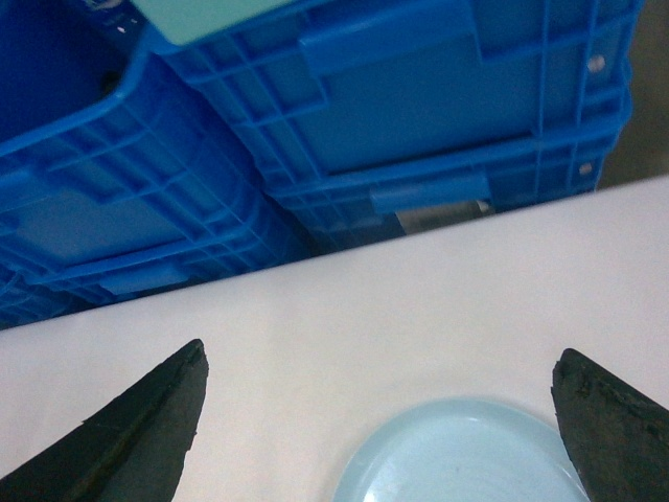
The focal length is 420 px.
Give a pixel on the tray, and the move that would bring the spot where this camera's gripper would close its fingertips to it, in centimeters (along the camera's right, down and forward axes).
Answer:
[459,460], offset (7.1, 11.1, 18.1)

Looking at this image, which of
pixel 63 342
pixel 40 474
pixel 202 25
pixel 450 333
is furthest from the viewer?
pixel 63 342

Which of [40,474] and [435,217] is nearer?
[40,474]

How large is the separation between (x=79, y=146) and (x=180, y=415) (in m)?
0.29

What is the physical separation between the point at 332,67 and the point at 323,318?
0.21 m

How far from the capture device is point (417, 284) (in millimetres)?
368

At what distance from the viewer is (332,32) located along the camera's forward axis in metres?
0.25

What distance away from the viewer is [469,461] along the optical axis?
279 millimetres

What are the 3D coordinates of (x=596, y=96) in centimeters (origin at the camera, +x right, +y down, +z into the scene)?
(18.5, -11.9, 30.0)

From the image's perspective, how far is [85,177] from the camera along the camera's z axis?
32.9cm

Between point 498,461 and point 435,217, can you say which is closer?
point 498,461

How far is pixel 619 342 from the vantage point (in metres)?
0.29

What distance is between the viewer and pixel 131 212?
374 millimetres

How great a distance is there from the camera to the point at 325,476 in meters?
0.31

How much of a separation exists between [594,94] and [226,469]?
15.86 inches

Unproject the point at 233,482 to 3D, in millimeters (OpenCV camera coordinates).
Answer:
(-85, 176, 333)

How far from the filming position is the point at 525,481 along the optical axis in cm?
26.3

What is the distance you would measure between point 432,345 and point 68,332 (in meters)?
0.42
